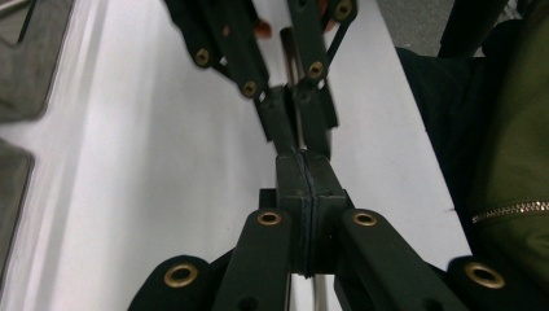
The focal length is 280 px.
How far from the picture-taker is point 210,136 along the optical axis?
0.188m

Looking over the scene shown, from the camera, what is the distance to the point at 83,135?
194 millimetres

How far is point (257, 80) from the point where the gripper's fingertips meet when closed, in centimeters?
4.1

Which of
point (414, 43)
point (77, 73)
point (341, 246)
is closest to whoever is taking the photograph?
point (341, 246)

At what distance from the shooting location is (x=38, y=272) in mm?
160

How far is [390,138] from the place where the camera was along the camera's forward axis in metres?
0.178

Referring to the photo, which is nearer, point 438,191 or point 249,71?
point 249,71

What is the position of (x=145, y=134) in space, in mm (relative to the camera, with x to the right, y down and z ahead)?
(-88, -15, 192)

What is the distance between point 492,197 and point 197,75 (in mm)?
230

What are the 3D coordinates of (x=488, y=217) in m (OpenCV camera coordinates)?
(0.151, 0.043, 0.197)

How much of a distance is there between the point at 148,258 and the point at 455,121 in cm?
26.4

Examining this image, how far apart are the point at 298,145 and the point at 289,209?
0.146 feet

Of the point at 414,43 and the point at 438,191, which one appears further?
the point at 414,43

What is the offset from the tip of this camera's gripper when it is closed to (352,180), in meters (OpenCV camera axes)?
(0.038, 0.008, 0.056)

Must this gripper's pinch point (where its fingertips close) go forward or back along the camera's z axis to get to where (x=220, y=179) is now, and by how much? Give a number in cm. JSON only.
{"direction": "forward", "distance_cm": 6.2}

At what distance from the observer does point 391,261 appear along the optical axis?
57 millimetres

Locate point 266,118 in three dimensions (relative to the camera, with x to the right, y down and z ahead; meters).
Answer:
(-0.003, -0.013, 0.103)

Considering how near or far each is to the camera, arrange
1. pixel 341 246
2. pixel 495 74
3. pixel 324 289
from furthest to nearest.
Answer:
pixel 495 74, pixel 324 289, pixel 341 246

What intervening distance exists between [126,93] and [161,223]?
0.338ft

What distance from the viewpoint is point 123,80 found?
0.692 feet

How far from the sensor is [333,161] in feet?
0.576

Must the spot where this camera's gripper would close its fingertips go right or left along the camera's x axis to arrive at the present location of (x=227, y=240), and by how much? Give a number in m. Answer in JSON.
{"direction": "left", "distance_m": 0.037}

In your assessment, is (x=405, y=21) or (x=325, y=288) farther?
(x=405, y=21)

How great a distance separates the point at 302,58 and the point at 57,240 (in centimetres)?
17.9

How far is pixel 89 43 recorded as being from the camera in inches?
8.98

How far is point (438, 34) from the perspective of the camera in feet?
3.215
